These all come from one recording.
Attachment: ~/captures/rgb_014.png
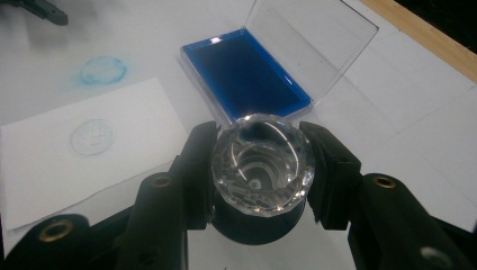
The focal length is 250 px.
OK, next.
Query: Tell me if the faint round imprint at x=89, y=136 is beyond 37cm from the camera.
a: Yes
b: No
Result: b: No
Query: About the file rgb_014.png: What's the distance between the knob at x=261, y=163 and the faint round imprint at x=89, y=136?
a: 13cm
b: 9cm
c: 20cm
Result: c: 20cm
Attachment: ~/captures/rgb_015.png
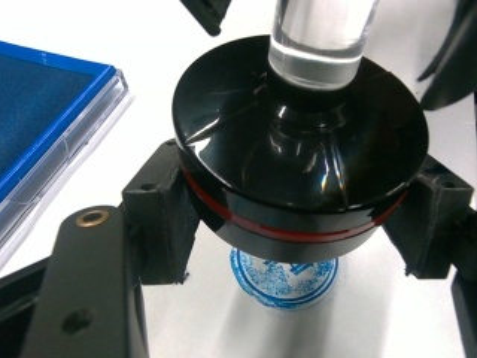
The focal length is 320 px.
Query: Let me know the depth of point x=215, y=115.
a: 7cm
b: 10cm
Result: a: 7cm
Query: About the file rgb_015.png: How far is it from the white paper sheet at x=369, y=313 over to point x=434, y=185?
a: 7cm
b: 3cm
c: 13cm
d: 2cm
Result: a: 7cm
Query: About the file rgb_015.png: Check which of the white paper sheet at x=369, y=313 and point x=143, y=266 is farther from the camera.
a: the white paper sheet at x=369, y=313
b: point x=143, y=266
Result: a: the white paper sheet at x=369, y=313
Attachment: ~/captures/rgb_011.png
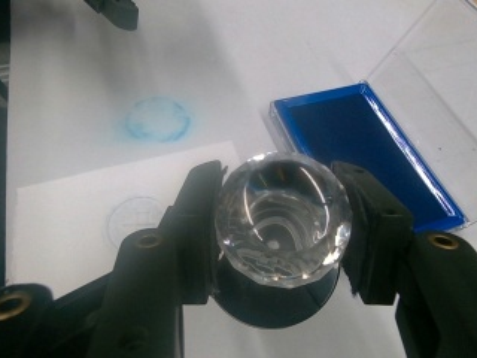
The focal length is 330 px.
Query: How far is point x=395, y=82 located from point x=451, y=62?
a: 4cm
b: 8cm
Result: b: 8cm
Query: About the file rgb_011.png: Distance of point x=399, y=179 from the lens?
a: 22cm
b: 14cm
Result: a: 22cm
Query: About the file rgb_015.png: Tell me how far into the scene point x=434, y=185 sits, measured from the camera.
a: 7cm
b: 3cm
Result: a: 7cm
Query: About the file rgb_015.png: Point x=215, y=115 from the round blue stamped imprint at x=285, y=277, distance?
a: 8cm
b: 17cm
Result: a: 8cm
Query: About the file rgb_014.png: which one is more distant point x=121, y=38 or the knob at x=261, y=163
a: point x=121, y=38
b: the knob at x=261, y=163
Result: a: point x=121, y=38
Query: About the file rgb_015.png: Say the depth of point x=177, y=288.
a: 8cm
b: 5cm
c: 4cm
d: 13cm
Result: d: 13cm
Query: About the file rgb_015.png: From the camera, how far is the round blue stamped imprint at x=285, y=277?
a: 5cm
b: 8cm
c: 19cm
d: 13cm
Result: d: 13cm
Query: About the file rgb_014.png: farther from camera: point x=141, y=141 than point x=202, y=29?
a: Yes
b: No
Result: b: No
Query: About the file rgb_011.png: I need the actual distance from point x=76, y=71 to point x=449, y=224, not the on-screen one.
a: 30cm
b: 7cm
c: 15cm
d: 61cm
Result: a: 30cm
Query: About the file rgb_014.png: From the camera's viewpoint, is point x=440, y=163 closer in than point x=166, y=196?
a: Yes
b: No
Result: b: No
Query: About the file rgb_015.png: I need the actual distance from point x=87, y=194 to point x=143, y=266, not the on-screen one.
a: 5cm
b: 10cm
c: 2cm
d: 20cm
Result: b: 10cm
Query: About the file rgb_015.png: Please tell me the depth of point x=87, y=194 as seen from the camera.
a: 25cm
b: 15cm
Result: b: 15cm
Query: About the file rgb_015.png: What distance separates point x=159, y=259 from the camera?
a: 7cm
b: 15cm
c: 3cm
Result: a: 7cm
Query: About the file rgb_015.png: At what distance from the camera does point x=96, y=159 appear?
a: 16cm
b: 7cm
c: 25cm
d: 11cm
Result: a: 16cm
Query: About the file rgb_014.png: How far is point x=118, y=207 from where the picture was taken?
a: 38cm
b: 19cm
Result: b: 19cm
